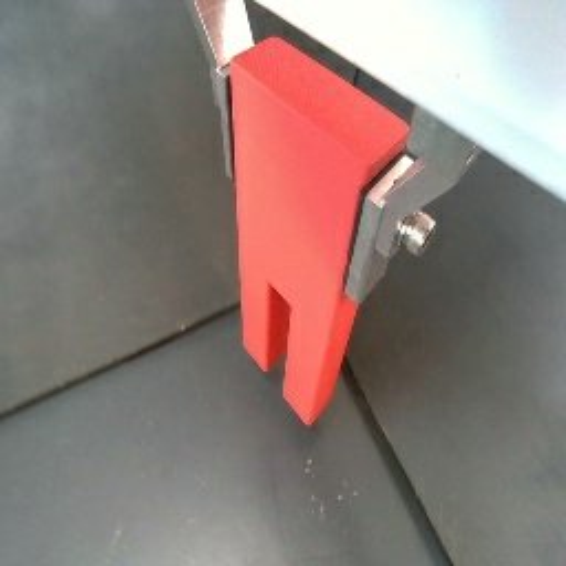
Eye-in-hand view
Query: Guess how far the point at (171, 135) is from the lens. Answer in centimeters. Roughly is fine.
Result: Close to 26 centimeters.
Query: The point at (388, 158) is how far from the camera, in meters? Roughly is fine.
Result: Roughly 0.11 meters.
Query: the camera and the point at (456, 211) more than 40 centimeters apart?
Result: No.
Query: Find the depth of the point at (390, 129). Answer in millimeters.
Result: Looks like 111 millimeters.
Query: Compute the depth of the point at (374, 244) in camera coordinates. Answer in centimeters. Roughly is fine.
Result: Somewhere near 12 centimeters.
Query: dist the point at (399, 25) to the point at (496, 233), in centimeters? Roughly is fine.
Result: It comes to 17 centimeters.
